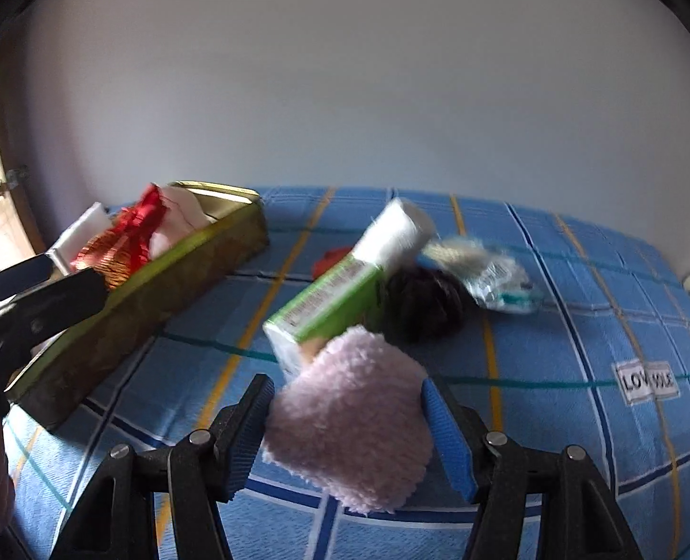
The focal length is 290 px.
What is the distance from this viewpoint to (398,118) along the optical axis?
30.7 cm

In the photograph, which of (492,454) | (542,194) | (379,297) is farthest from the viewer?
(542,194)

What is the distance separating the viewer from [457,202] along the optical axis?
342 mm

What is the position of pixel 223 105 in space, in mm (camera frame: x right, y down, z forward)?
(-167, -248, 331)

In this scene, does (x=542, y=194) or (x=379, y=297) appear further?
(x=542, y=194)

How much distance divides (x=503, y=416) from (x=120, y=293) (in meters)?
0.268

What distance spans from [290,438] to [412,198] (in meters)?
0.328

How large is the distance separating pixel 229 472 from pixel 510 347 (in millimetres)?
174

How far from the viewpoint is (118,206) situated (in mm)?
475

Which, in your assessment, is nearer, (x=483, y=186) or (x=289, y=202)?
(x=483, y=186)

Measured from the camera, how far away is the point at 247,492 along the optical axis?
107 mm

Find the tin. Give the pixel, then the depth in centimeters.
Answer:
(153,300), 19.5 centimeters

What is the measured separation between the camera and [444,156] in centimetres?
32.1

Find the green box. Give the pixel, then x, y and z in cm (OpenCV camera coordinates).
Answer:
(329,300), at (-0.7, 1.0, 14.1)

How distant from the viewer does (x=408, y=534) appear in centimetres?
8.7

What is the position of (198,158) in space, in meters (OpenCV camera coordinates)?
(-0.227, -0.194, 0.388)

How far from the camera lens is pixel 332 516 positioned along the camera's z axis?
0.321 ft

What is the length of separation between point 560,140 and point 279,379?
1.309 feet

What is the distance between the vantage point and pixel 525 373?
0.484ft
